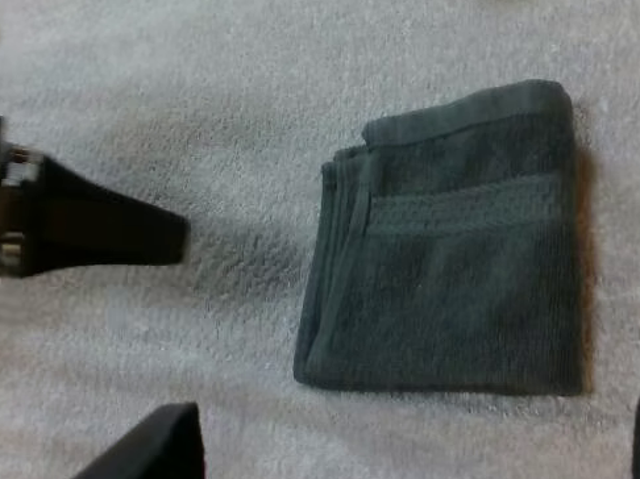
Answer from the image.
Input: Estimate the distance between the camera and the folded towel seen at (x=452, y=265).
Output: approx. 351 mm
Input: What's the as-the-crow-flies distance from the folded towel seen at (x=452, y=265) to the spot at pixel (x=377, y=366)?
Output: approx. 57 mm
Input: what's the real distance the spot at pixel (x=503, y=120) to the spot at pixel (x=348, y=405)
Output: approx. 153 mm
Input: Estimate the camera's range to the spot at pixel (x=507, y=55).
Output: approx. 399 mm
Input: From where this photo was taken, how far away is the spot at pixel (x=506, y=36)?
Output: approx. 403 mm
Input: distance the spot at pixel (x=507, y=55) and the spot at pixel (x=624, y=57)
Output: approx. 57 mm
